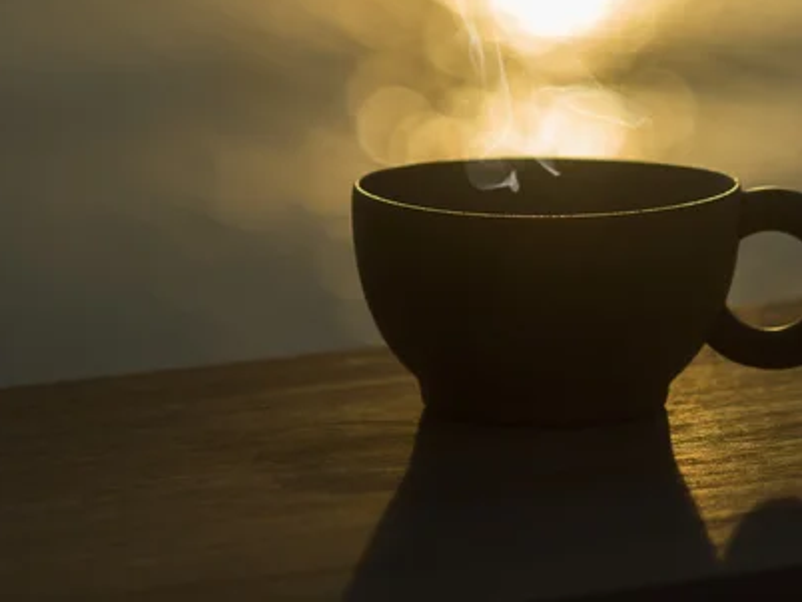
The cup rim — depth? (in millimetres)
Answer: 536mm
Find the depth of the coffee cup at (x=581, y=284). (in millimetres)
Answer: 524mm
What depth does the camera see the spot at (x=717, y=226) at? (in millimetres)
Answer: 541mm
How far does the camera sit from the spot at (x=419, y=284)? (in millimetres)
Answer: 533mm
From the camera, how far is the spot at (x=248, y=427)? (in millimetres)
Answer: 557mm
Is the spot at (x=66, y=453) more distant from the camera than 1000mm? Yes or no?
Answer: no
